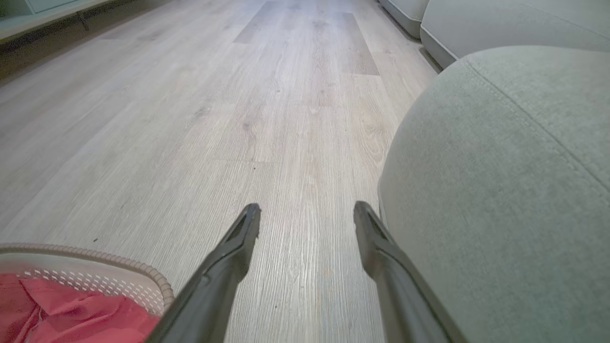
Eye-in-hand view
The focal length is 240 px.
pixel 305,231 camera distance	49.8 cm.
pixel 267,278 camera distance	42.8 cm.
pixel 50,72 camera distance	99.6 cm.
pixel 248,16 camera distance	176.8 cm.
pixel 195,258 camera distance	44.8 cm.
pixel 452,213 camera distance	21.2 cm.
